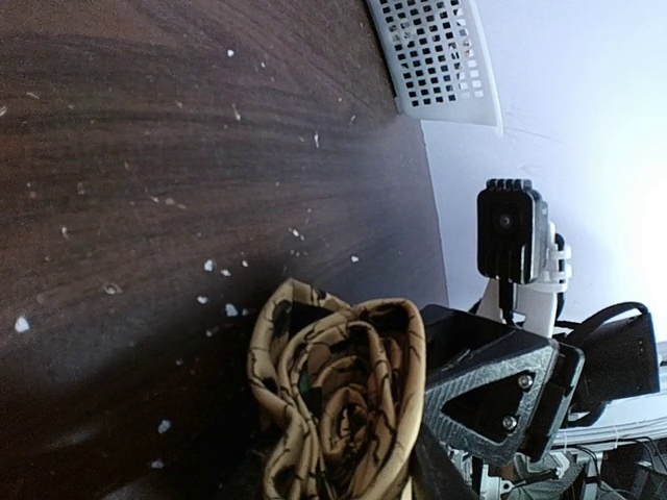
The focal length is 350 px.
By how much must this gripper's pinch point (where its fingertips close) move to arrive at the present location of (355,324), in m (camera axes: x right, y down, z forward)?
(0.003, -0.032, 0.014)

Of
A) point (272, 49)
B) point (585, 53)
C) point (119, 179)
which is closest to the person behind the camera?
point (119, 179)

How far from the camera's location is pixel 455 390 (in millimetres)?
120

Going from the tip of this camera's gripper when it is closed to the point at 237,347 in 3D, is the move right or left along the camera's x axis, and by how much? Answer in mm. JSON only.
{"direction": "left", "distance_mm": 33}

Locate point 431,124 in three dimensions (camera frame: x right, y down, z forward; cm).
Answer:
(15.2, -23.4, 55.9)

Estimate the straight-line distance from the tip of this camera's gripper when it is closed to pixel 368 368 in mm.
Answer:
22

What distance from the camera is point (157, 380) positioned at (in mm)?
73

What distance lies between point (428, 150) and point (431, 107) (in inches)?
9.38

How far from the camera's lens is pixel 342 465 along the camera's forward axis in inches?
2.99

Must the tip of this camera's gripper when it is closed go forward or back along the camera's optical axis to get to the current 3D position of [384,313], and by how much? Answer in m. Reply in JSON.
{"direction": "forward", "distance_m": 0.019}

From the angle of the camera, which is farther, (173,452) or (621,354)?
(621,354)

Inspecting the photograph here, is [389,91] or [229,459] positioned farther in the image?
[389,91]

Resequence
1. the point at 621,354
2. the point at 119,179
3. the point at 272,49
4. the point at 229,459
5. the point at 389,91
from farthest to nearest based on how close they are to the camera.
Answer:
the point at 389,91
the point at 621,354
the point at 272,49
the point at 229,459
the point at 119,179

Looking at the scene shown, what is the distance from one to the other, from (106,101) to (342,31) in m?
0.218

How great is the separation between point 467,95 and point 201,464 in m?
0.355

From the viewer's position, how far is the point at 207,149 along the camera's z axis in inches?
3.83

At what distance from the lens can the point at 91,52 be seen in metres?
0.058

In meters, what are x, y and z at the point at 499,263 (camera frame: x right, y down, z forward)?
(0.082, 0.001, 0.172)

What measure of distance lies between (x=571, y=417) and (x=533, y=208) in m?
0.176

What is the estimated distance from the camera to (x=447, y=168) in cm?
56.1

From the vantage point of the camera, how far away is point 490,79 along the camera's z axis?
283 mm

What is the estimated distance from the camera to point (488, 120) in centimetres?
31.3

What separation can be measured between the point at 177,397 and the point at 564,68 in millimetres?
678

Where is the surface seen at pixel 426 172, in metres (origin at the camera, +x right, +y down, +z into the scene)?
(0.122, -0.129, 0.492)

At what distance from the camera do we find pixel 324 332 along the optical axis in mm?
104

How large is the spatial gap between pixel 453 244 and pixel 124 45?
56.8 centimetres

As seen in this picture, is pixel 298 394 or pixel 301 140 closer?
pixel 298 394
